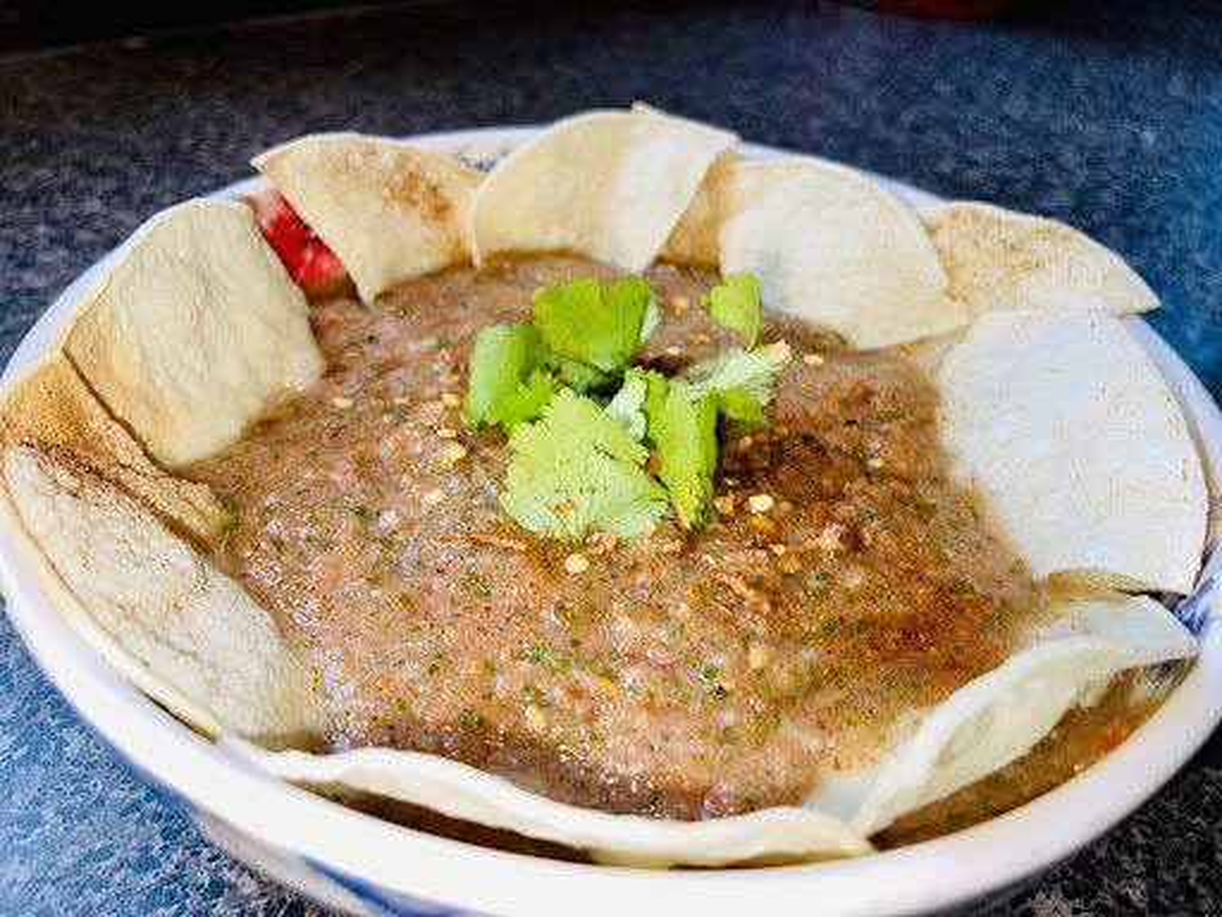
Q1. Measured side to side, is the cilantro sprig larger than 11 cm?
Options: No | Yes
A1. No

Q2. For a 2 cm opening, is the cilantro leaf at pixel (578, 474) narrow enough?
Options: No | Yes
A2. No

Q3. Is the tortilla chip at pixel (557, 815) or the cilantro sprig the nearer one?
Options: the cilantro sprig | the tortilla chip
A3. the tortilla chip

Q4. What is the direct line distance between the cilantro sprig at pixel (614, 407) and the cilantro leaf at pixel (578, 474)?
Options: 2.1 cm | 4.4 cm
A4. 2.1 cm

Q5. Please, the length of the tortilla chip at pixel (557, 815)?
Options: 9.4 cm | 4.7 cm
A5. 9.4 cm

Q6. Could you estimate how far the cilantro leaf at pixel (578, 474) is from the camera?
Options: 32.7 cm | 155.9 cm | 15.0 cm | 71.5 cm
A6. 32.7 cm

